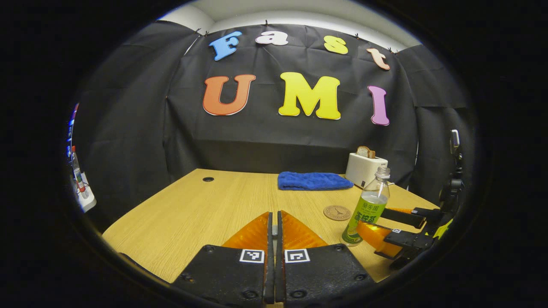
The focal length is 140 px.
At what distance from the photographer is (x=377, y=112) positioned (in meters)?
0.597

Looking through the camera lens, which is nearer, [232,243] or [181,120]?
[232,243]

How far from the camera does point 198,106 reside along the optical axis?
25.21 inches

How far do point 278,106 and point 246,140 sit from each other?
0.842 feet

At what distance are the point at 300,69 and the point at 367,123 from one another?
0.520m

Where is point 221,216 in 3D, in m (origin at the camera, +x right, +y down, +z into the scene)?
(-0.134, 0.179, 0.316)

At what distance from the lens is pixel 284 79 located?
2.075ft

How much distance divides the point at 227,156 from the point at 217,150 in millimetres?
68

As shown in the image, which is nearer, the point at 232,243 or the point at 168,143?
the point at 232,243

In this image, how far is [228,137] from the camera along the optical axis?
67.1 cm

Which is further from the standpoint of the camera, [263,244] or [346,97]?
[346,97]

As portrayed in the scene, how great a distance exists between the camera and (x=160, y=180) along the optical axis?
0.600 m

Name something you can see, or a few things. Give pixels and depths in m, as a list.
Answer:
- bottle (364, 209): 0.177 m

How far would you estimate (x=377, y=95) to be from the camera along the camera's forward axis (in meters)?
0.574

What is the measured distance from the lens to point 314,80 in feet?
2.042

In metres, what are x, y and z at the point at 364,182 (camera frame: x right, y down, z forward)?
(0.406, 0.128, 0.489)

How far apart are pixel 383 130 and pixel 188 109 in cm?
116.2

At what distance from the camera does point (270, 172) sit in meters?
0.710
